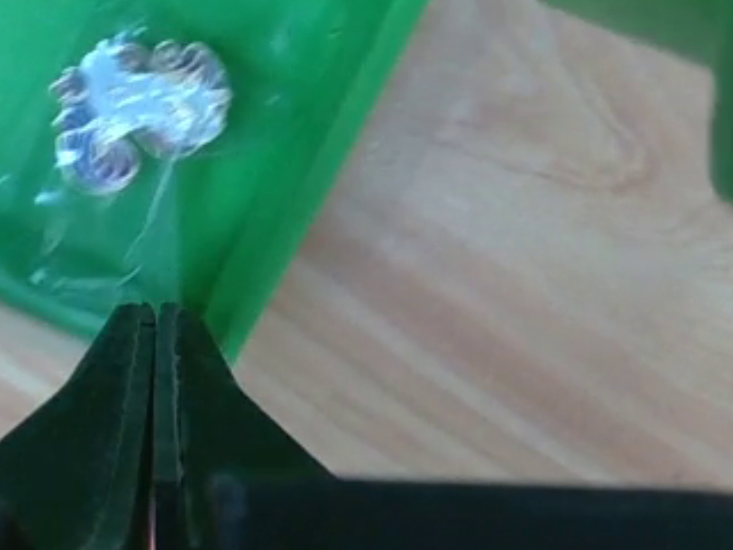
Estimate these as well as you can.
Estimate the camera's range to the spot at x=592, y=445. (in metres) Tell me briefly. From where the picture was taken, the spot at x=592, y=445 is about 0.196 metres away.
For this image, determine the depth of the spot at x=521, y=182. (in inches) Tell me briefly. Relative to the camera, the spot at x=521, y=182 sits at a depth of 7.0 inches.
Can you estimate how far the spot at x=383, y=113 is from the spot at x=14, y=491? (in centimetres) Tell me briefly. The estimated distance from the spot at x=383, y=113 to the spot at x=14, y=491 is 10.9 centimetres.
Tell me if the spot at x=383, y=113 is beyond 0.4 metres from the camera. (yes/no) No
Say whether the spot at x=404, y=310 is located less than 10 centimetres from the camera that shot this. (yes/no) No
